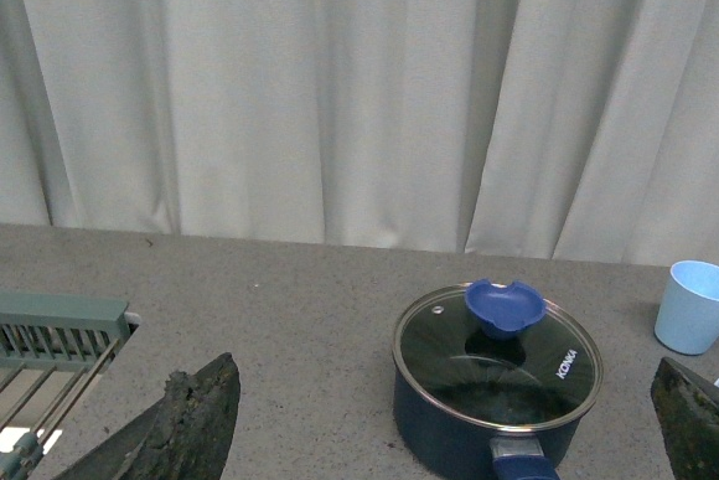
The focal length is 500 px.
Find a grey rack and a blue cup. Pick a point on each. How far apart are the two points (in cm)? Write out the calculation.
Grey rack: at (58, 339), depth ~ 56.8 cm
Blue cup: at (678, 324), depth ~ 53.8 cm
Difference across the image ~ 70.0 cm
Depth difference = 56.8 - 53.8 = 3.0 cm
Total distance = sqrt(difference across the image**2 + depth difference**2) = sqrt(70.0**2 + 3.0**2) = 70.1 cm
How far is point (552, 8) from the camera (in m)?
0.518
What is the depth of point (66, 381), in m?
0.551
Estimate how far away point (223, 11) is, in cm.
54.3
